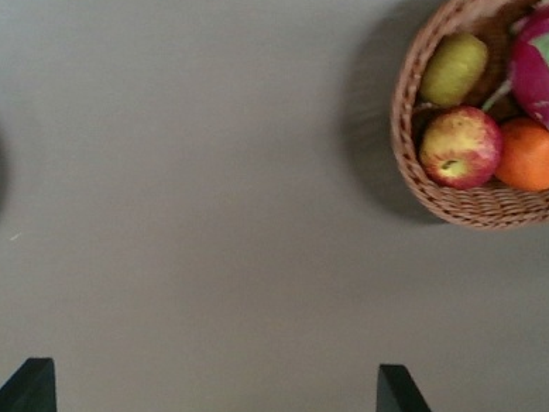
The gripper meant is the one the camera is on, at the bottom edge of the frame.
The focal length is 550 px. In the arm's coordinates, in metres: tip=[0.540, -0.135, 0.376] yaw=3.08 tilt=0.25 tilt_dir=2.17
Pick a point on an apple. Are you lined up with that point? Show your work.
Apple: pixel (462, 140)
Going straight down, the gripper lands at: (179, 144)
Error right in the image ≈ 0.246 m
Error up in the image ≈ 0.009 m
Image right, in the arm's axes = (cos(yaw), sin(yaw)) = (cos(3.08), sin(3.08)) = (-0.998, 0.062)
Image up, in the arm's axes = (-sin(yaw), cos(yaw)) = (-0.062, -0.998)
Move = error right × image right + error up × image up = 0.246 × (-0.998, 0.062) + 0.009 × (-0.062, -0.998) = (-0.246, 0.006) m
New position = tip + move = (0.540, -0.135) + (-0.246, 0.006) = (0.294, -0.129) m
Distance to move = √((-0.246)² + 0.006²) = 0.246 m
Lined up (within 0.02 m)? 0.246 ≥ 0.02, so no
